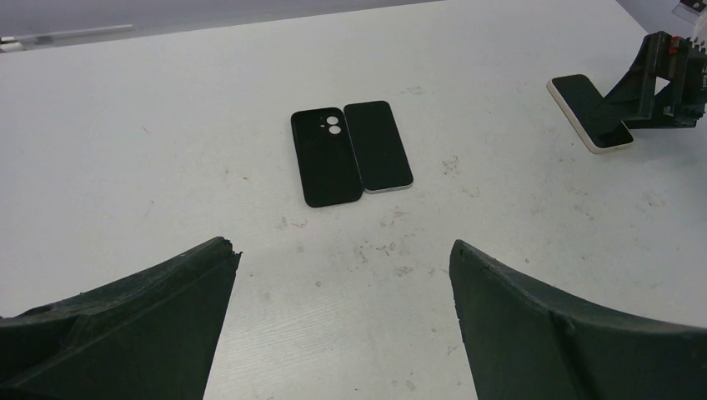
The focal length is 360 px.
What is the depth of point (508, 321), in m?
0.09
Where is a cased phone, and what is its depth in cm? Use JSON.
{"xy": [590, 112], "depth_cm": 54.9}
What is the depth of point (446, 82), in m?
0.58
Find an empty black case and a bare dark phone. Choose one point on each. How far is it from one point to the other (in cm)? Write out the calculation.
Empty black case: pixel (325, 159), depth ~ 48.5 cm
Bare dark phone: pixel (379, 146), depth ~ 50.1 cm
Difference in the image plane ~ 7.7 cm
Depth difference = 50.1 - 48.5 = 1.6 cm
Straight-line distance = sqrt(difference in the image plane**2 + depth difference**2) = sqrt(7.7**2 + 1.6**2) = 7.9 cm
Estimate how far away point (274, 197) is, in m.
0.46
